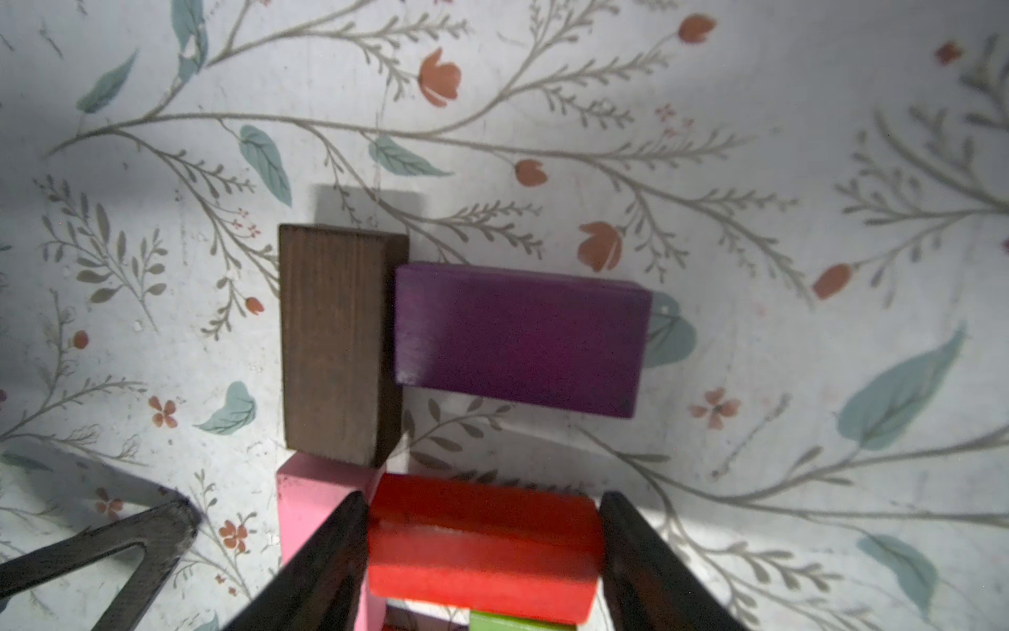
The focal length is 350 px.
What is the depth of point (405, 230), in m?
0.098
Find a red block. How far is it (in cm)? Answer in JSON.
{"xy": [478, 546], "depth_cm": 8.8}
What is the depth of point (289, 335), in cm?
9.4
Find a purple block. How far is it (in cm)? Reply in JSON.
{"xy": [502, 334], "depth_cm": 8.3}
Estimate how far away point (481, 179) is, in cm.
9.1
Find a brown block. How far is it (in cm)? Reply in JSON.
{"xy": [341, 390], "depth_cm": 9.4}
